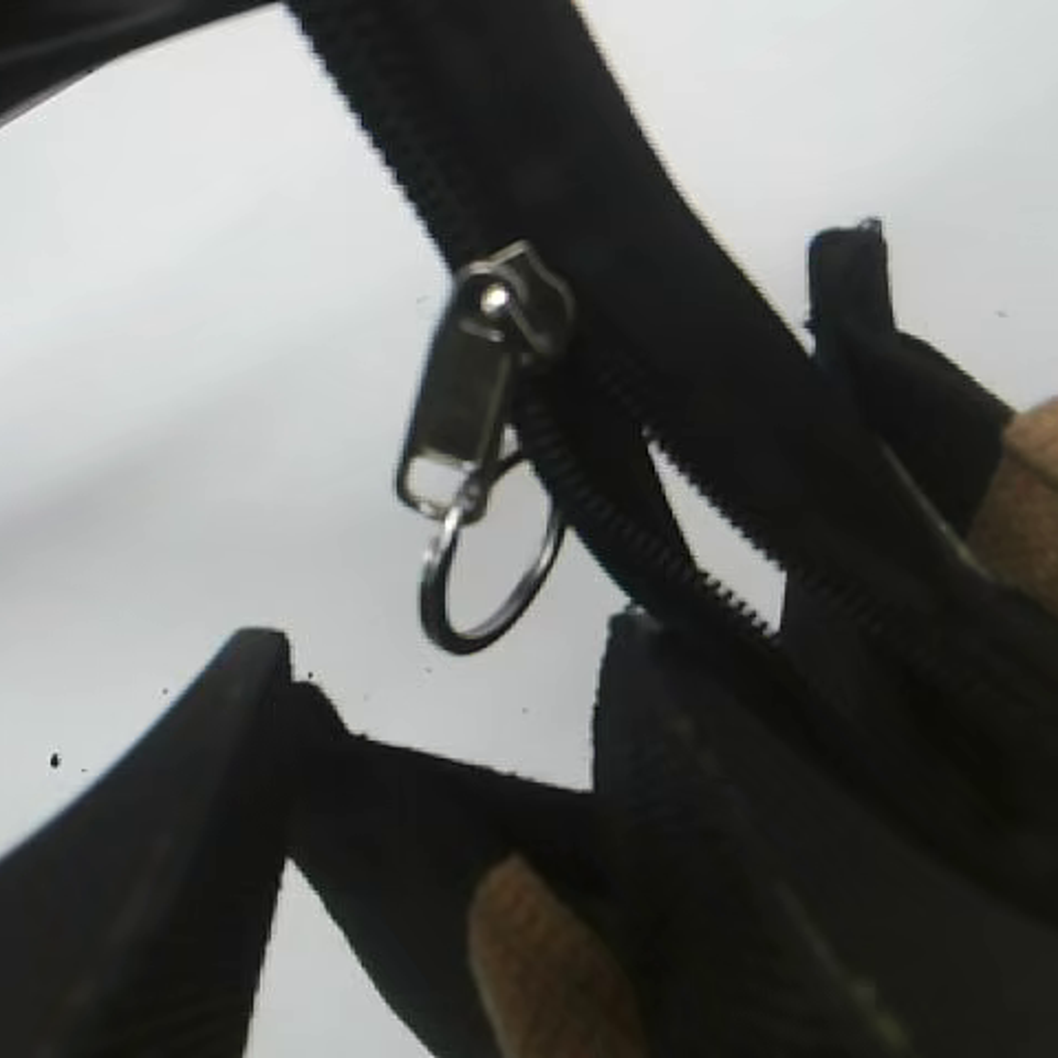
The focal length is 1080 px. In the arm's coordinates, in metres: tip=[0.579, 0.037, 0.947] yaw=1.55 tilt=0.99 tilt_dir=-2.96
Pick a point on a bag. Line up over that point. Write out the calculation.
Bag: pixel (860, 832)
Going straight down, the gripper lands at: (642, 943)
Offset right in the picture ≈ 0.038 m
Offset up in the picture ≈ -0.021 m (as if seen from straight overhead; perspective puts the point's pixel above the landing spot)
Picture right, in the arm's axes = (cos(yaw), sin(yaw)) = (cos(1.55), sin(1.55)) = (0.021, 1.000)
Picture up, in the arm's axes = (-sin(yaw), cos(yaw)) = (-1.000, 0.021)
Move = offset right × picture right + offset up × picture up = 0.038 × (0.021, 1.000) + (-0.021) × (-1.000, 0.021) = (0.022, 0.038) m
Goal = tip + move = (0.579, 0.037) + (0.022, 0.038) = (0.601, 0.075) m
Length of the move = √(0.022² + 0.038²) = 0.044 m
Already lined up (within 0.02 m)? 0.044 ≥ 0.02, so no
